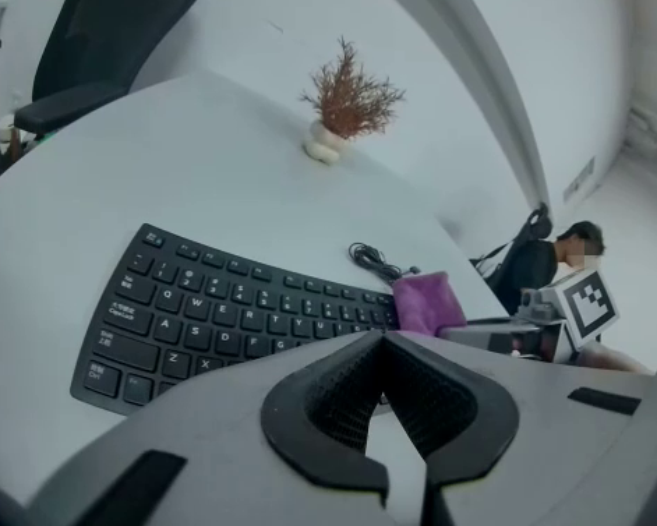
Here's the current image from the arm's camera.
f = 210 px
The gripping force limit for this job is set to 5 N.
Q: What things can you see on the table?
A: Keyboard, purple cloth-like item, black cable, plant in a vase
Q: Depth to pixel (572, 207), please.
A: It's roughly 155.6 centimeters from the lens.
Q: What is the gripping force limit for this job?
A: The gripping force limit is 5 N.
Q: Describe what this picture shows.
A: A gripper is held over a white table with a black keyboard, a purple cloth-like item, a black cable and a small plant in a pale vase, while a person is visible off to the right.
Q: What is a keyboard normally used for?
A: Typing on a computer
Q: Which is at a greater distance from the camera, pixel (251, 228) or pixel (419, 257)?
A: Probably pixel (419, 257).
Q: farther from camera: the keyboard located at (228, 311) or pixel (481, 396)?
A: The keyboard located at (228, 311) sits farther back.
